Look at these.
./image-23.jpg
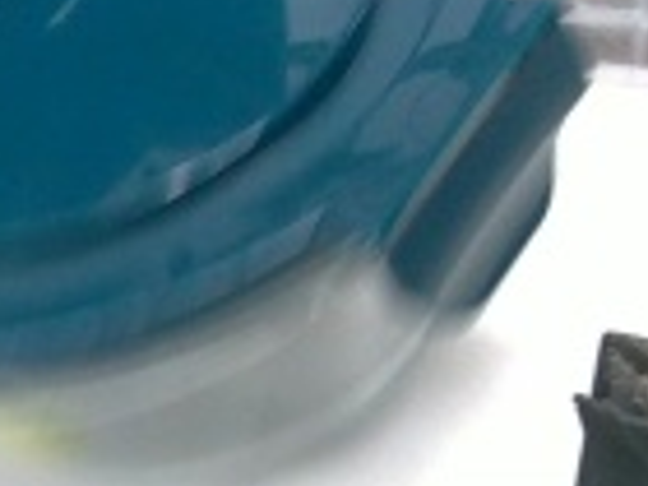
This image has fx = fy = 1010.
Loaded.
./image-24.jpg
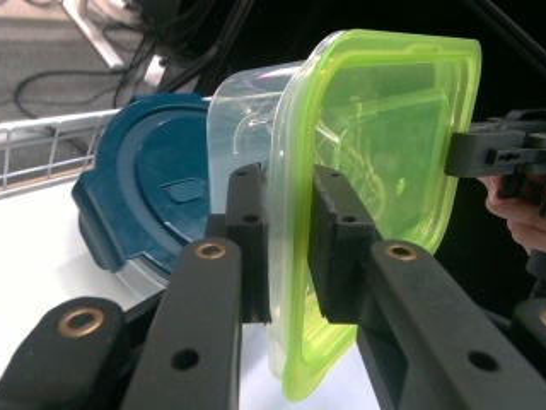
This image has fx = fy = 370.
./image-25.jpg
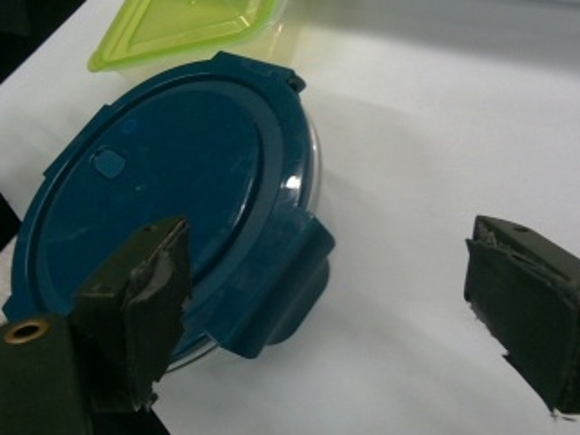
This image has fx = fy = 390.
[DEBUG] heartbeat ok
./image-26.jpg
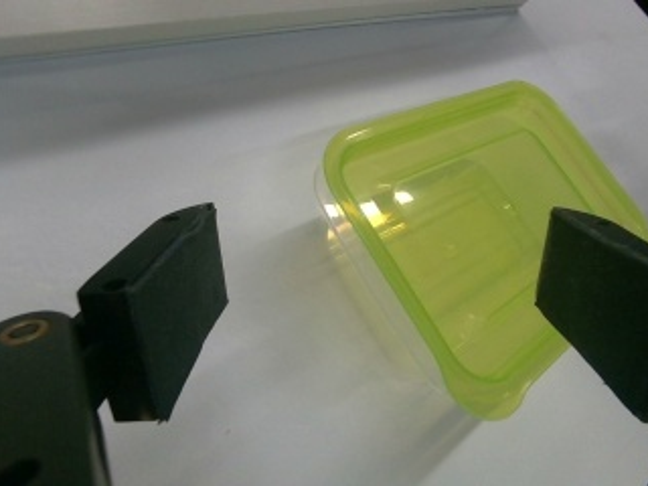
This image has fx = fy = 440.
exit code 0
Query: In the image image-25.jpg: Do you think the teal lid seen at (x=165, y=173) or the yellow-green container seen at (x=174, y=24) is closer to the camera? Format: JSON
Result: {"answer": "teal lid"}
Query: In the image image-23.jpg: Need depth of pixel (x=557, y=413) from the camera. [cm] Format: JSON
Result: {"answer_cm": 39.6}
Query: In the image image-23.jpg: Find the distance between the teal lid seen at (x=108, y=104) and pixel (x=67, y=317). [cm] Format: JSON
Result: {"answer_cm": 4.2}
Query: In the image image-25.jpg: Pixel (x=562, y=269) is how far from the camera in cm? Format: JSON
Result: {"answer_cm": 7.1}
